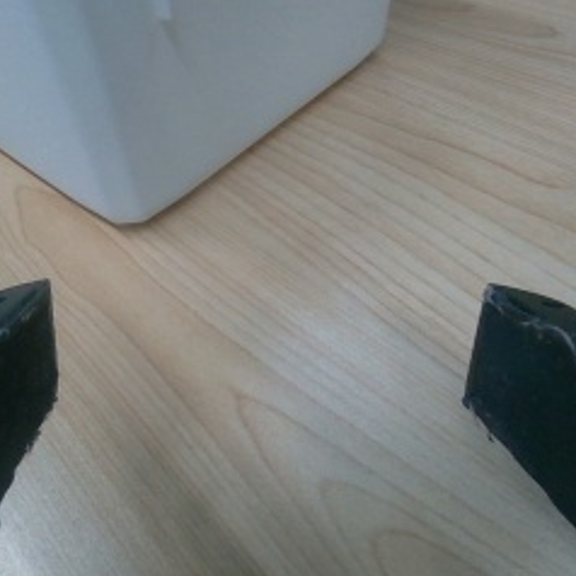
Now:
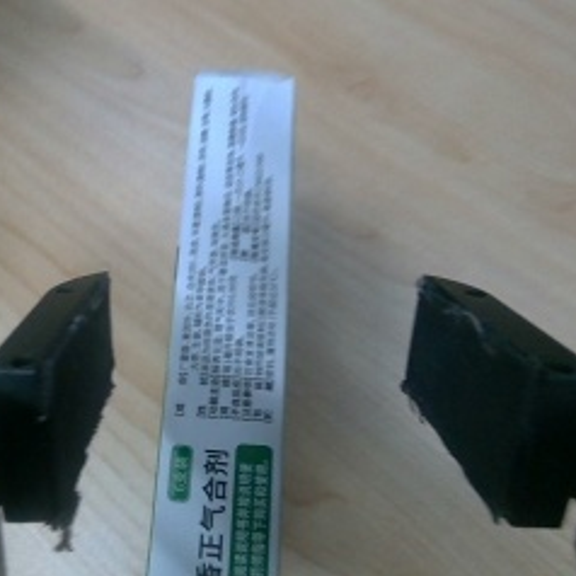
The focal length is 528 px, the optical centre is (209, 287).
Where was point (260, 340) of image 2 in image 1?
out of view
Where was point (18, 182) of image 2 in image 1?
[441, 108]
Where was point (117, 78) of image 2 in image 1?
[529, 37]
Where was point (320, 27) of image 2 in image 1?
out of view
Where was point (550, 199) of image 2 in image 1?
out of view
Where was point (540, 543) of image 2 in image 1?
out of view
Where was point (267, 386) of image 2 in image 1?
out of view
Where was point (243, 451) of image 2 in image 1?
out of view
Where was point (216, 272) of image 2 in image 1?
out of view
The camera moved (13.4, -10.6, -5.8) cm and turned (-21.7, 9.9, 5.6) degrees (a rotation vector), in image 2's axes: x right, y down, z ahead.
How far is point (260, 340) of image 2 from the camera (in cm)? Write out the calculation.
Same point in image 1: out of view, so can't triangulate
Depth by eye ≈ 12.1 cm
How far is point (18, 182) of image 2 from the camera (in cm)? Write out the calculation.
Same point in image 1: (441, 108)
Lens distortion: small
With the camera's turn undone = (441, 108) rotated by (21.7, -9.9, -5.6) degrees = (348, -164)
Parallax in y = -164 - 182 = -346 px
Pixels from centre = -164 - 287 = -451 px
Depth = (focal length * move down - pixels from centre * move ahead) / parallax = (528 * (-10.6) - (-451) * (-5.8)) / (-346) = (-5596.8 - 2615.8) / (-346) = -8212.6 / (-346) = 23.7 cm
